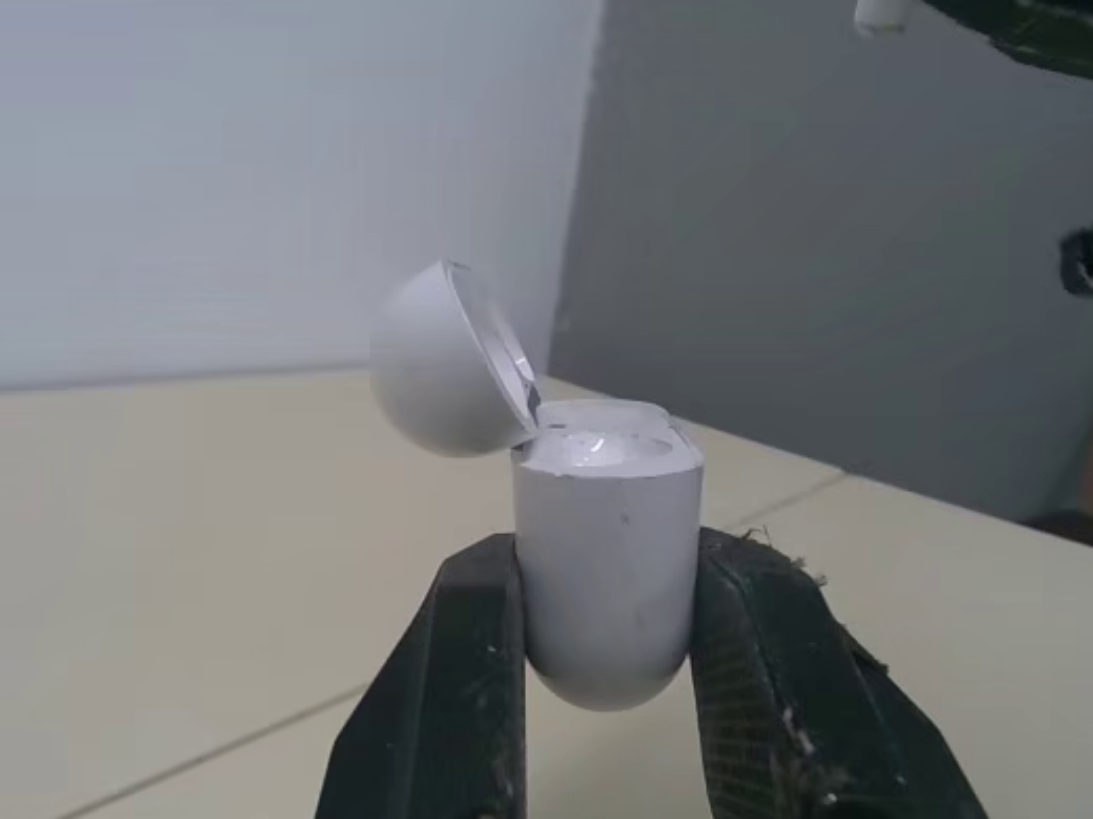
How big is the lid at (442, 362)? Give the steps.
True size ≈ 2.0 cm
Endpoints: (403, 289), (491, 451)
Apparent size = √((491 - 403)² + (451 - 289)²) = 184 px
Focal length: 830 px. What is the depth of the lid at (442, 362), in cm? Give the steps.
Distance from the camera = focal length · true size / apparent size = 830 · 2.0 / 184 = 9.0 cm
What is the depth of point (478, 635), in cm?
7.1
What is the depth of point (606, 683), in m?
0.085
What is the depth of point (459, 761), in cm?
6.1
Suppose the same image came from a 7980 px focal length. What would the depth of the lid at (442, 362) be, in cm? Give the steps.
Distance from the camera = focal length · true size / apparent size = 7980 · 2.0 / 184 = 86.7 cm
